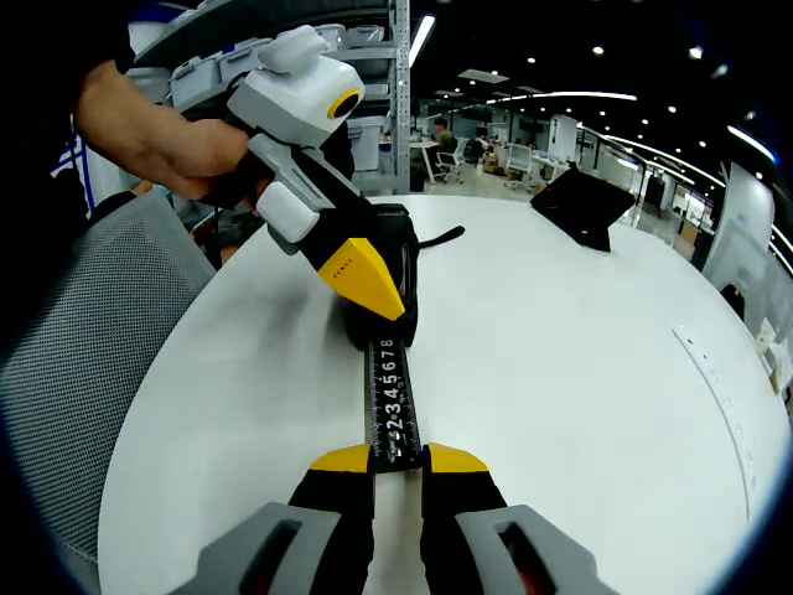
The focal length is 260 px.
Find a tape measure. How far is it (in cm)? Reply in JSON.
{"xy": [394, 439], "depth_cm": 11.1}
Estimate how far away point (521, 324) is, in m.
0.209
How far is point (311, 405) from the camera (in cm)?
15.0
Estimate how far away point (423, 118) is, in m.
4.211
